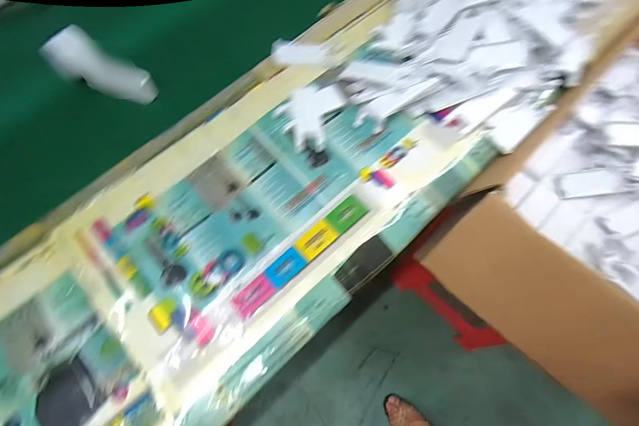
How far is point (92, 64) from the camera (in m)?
0.474
